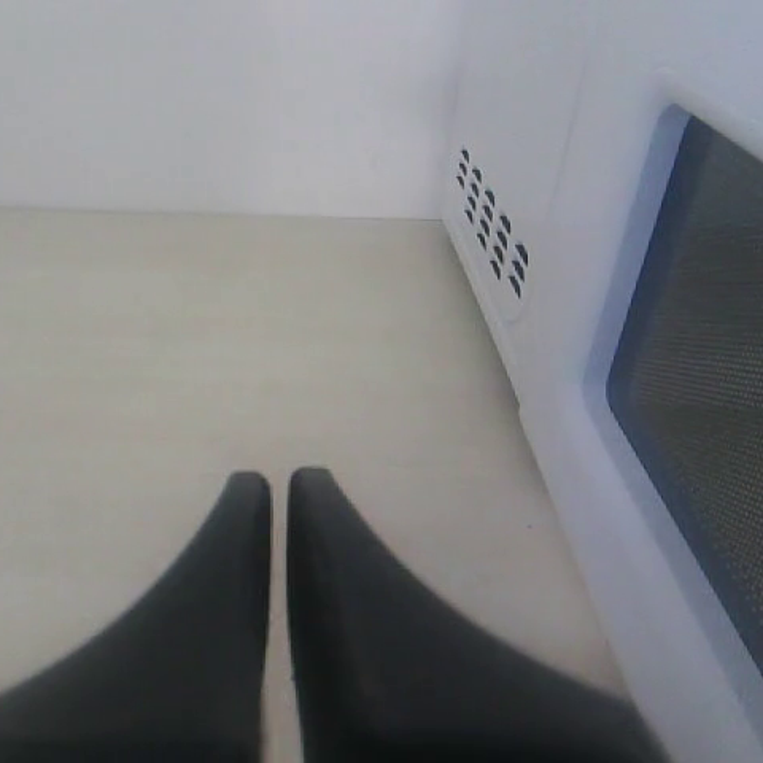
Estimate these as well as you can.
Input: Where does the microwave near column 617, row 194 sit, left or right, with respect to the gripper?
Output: right
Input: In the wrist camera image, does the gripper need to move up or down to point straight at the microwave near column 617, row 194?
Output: up
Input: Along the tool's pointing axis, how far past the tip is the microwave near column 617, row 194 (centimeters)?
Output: 19.9cm
